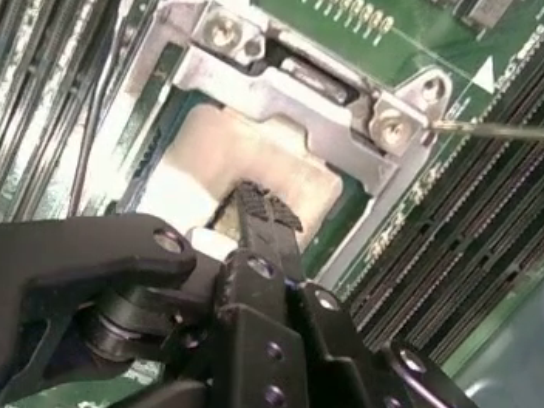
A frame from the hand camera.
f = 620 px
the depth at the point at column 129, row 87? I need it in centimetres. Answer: Looks like 15 centimetres.
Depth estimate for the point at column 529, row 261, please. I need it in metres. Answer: The depth is 0.18 metres.
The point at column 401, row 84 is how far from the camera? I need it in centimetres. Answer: Depth: 15 centimetres.
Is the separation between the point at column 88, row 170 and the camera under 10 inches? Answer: Yep
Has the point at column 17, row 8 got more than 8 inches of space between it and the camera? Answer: Nope
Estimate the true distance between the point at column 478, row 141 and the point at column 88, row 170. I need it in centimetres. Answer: Looks like 10 centimetres.
